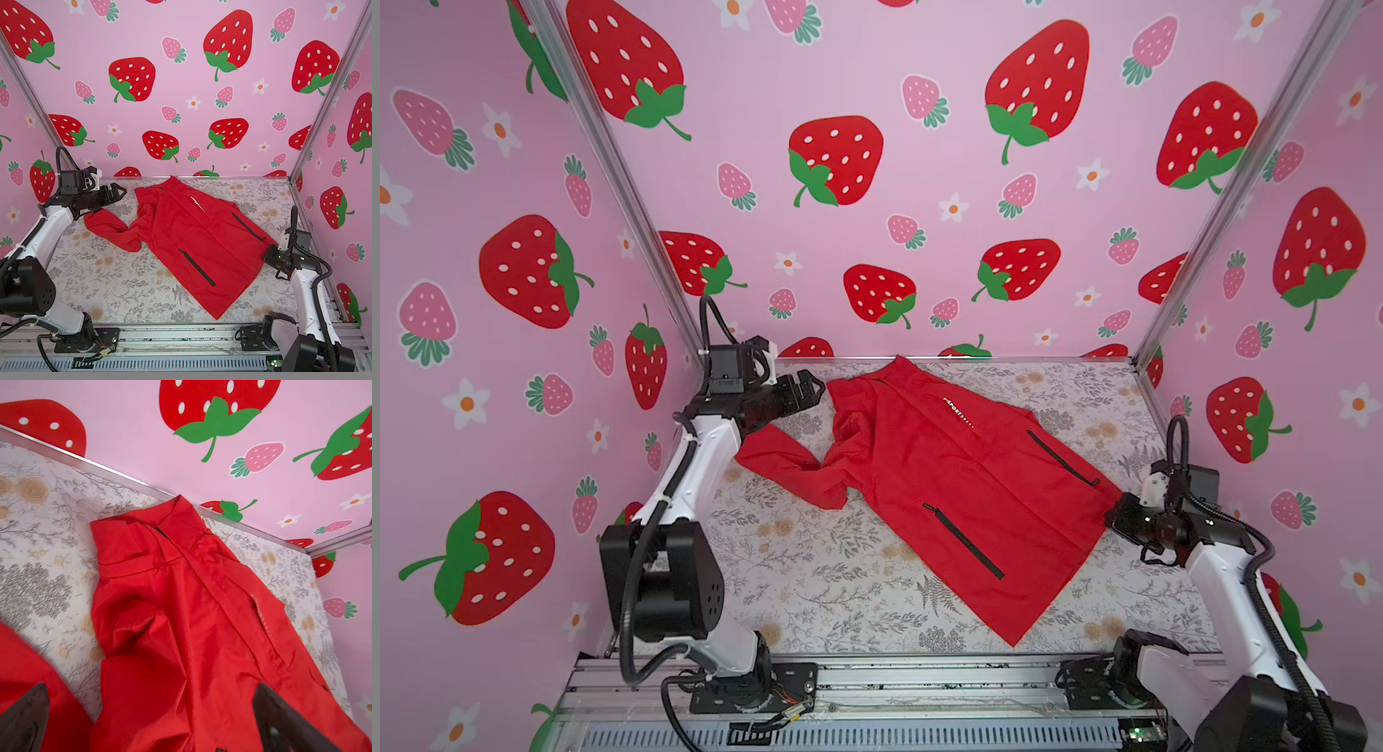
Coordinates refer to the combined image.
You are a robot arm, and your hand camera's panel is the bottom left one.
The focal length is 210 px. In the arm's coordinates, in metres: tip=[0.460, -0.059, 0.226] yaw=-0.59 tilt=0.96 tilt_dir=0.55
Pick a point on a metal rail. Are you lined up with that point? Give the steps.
Metal rail: at (88, 465)
Going straight down, the gripper lands at: (70, 668)
Gap right in the image ≈ -0.014 m (measured parallel to the ground, though from here the point appears right of the landing spot)
Gap up in the image ≈ 0.300 m
Image right, in the arm's axes = (cos(yaw), sin(yaw)) = (cos(-0.59), sin(-0.59)) = (0.831, -0.556)
Image up, in the arm's axes = (-sin(yaw), cos(yaw)) = (0.556, 0.831)
Move = gap right × image right + gap up × image up = -0.014 × (0.831, -0.556) + 0.300 × (0.556, 0.831) = (0.155, 0.257) m
Target = tip + move = (0.460, -0.059) + (0.155, 0.257) = (0.615, 0.198) m
Length of the move = √(0.155² + 0.257²) = 0.300 m
Lined up (within 0.02 m)? 0.300 ≥ 0.02, so no
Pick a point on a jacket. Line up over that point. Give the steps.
Jacket: at (185, 621)
Going straight down, the gripper lands at: (70, 668)
Gap right in the image ≈ 0.135 m
Gap up in the image ≈ 0.057 m
Image right, in the arm's axes = (cos(yaw), sin(yaw)) = (cos(-0.59), sin(-0.59)) = (0.831, -0.556)
Image up, in the arm's axes = (-sin(yaw), cos(yaw)) = (0.556, 0.831)
Move = gap right × image right + gap up × image up = 0.135 × (0.831, -0.556) + 0.057 × (0.556, 0.831) = (0.144, -0.028) m
Target = tip + move = (0.460, -0.059) + (0.144, -0.028) = (0.604, -0.087) m
Length of the move = √(0.144² + (-0.028)²) = 0.147 m
Lined up to begin with (within 0.02 m)? 0.147 ≥ 0.02, so no
